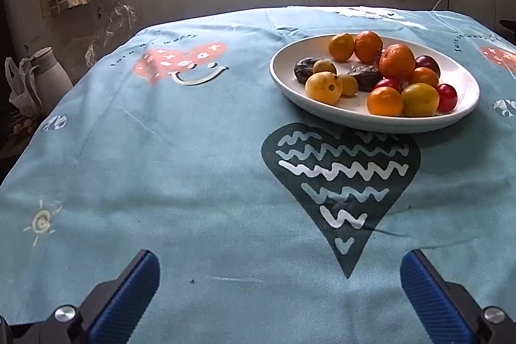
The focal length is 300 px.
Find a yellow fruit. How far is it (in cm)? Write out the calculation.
Pixel: (323, 86)
Edge pixels: (307, 81), (341, 92)
Size in pixels = √((341 - 307)² + (92 - 81)²) = 36 px
Real size ≈ 3.7 cm
Distance = focal length × real size / size in pixels = 300 × 3.7 / 36 = 30.8 cm
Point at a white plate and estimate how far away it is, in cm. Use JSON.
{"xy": [350, 112], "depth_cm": 24.8}
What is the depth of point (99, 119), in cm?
31.4
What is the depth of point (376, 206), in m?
0.218
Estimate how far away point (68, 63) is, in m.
1.086
